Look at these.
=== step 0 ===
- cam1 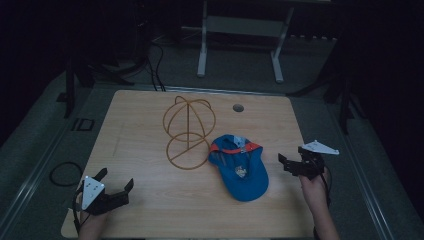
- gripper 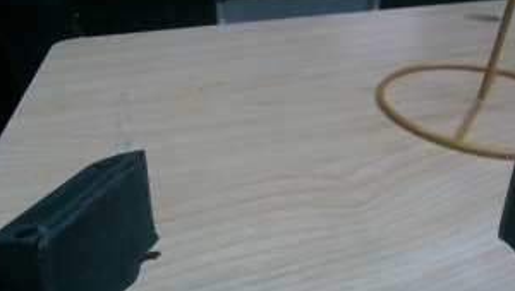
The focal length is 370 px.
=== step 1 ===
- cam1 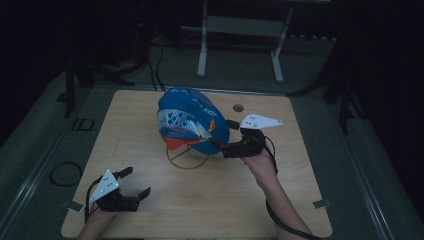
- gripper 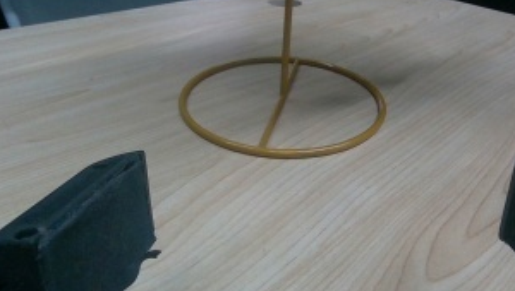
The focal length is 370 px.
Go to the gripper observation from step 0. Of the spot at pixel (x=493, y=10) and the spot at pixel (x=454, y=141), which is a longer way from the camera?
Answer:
That would be the spot at pixel (x=493, y=10).
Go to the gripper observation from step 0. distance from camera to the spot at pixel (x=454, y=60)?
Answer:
Maybe 36.5 cm.
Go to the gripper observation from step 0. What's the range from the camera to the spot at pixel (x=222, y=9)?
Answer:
166.2 cm or so.
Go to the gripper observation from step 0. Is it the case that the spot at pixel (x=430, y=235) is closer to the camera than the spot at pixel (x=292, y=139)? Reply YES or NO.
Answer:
YES.
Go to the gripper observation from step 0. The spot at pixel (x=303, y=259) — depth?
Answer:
Around 16.4 cm.
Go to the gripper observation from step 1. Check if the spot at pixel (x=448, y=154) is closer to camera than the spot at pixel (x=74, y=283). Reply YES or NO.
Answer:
NO.
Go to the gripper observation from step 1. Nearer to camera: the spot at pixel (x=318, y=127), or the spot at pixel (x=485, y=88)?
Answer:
The spot at pixel (x=318, y=127) is in front.
